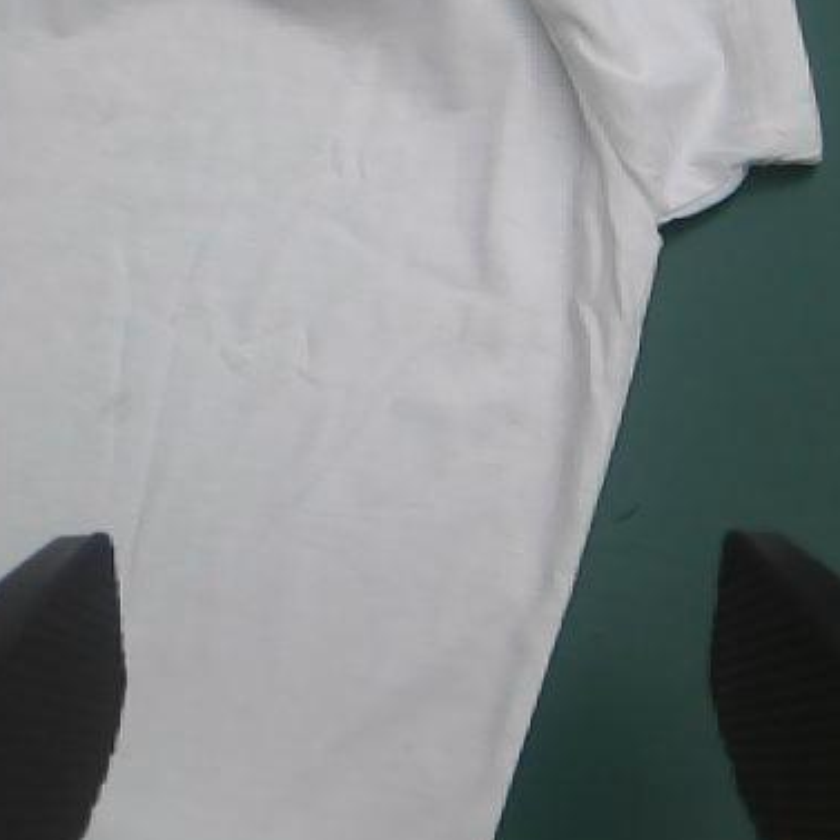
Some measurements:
> How far in front of the tool tip does the white T-shirt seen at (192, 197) sit along the gripper's pointing direction, ignoring sideways offset? I need it in centimeters. Use a full sentence.
Depth-wise, along the approach, the white T-shirt lies in front of the fingers by 28.7 cm.
> What's the sideways correction so the jaws line up with the white T-shirt? I need it in centimeters. Use a full sentence.
With respect to the gripper tips, the lateral displacement of the white T-shirt is 7.6 cm left.
